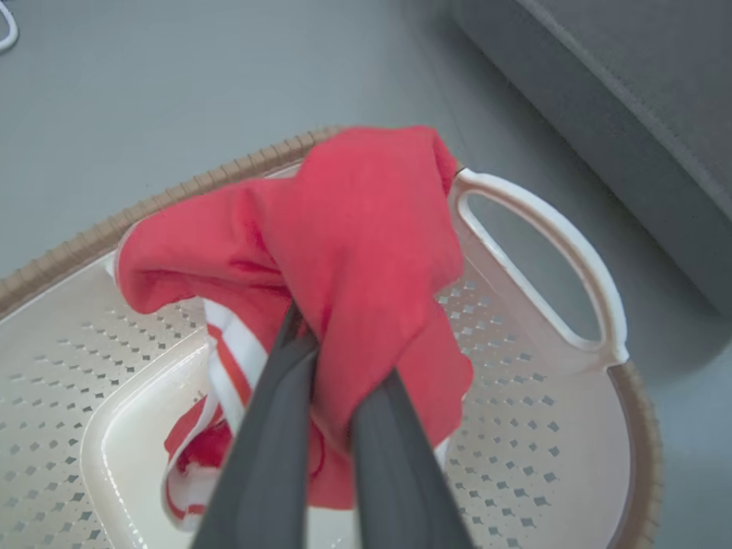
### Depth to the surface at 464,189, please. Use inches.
Roughly 7.5 in from the viewpoint.

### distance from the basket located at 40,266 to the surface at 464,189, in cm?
It's about 19.5 cm.

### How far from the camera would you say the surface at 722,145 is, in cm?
The camera is 25.4 cm from the surface at 722,145.

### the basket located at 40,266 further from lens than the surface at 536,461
no

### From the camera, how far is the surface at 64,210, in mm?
I'd say 299 mm.

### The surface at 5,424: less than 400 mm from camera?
yes

